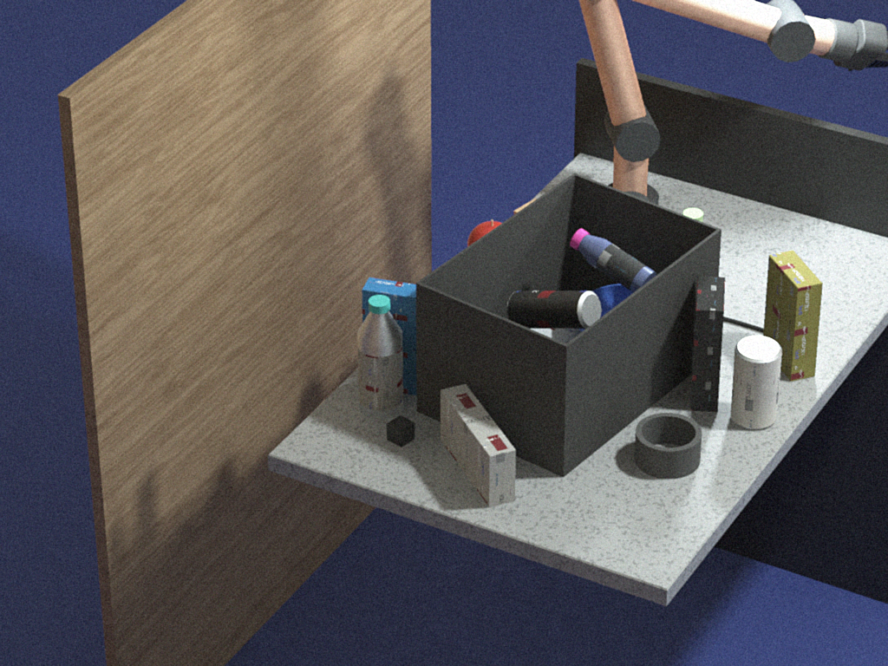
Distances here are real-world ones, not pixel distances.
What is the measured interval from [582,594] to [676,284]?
0.992m

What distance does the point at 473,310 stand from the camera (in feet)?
13.276

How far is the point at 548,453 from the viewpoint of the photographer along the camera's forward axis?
160.67 inches

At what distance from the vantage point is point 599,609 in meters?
4.968

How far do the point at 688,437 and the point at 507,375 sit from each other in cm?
27.9

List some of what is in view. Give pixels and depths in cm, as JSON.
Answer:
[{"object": "bottle", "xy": [612, 261], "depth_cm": 421.4}]

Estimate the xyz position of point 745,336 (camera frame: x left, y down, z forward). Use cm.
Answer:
(-45.0, 0.5, 437.8)

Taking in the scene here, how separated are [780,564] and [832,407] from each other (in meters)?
0.361

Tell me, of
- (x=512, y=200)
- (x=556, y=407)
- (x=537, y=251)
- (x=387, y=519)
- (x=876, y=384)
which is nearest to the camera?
(x=556, y=407)

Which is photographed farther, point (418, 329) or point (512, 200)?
point (512, 200)

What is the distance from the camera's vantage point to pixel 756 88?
6.470m

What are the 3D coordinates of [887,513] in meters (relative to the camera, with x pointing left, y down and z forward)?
(-0.738, 0.301, 4.881)

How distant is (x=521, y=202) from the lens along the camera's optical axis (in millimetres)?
6071

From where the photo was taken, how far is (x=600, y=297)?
4288 millimetres

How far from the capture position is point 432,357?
13.594 feet

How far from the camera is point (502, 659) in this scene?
4.859m

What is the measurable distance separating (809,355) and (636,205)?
1.093 feet
